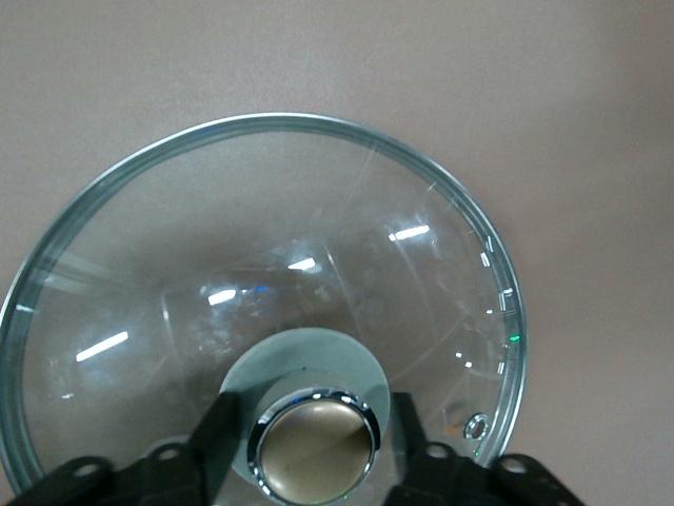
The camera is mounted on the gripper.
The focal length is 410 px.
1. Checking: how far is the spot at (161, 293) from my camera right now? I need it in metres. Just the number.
0.18
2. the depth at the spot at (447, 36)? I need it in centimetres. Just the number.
19
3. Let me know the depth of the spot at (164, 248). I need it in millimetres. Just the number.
176
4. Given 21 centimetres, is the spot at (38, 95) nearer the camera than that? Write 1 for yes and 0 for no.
1
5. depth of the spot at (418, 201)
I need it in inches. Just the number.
8
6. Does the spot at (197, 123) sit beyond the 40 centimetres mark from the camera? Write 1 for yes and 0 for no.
0
